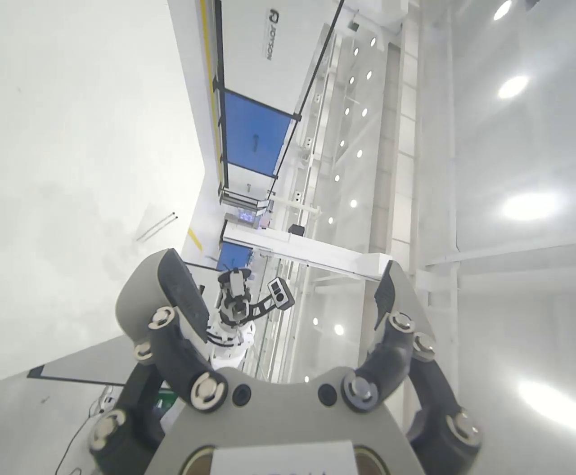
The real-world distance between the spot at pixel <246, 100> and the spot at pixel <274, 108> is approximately 0.33 meters.
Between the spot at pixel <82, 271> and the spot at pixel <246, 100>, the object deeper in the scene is the spot at pixel <246, 100>.
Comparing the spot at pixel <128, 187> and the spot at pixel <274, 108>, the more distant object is the spot at pixel <274, 108>.
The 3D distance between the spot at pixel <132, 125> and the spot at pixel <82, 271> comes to 0.25 meters.
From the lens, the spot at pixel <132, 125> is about 0.33 meters away.
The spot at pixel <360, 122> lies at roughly 5.40 meters from the camera.
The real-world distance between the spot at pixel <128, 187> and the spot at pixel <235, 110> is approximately 2.64 meters.
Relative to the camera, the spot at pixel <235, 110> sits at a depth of 2.45 meters.
